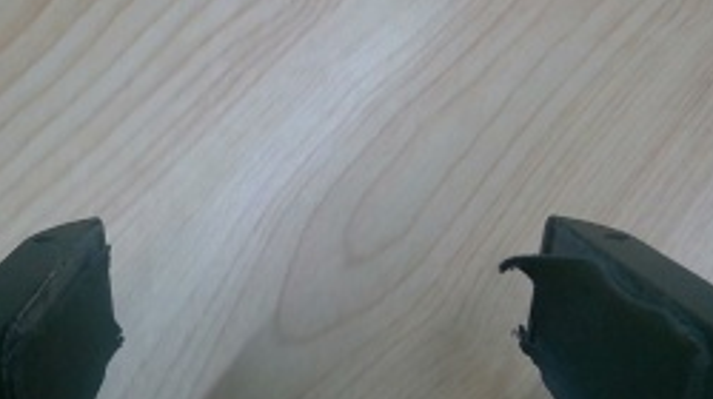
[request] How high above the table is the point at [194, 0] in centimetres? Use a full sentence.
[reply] Measured up from the table, the point at [194, 0] is at 0 centimetres.
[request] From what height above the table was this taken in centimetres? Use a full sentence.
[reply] The camera is 12 centimetres above the table.
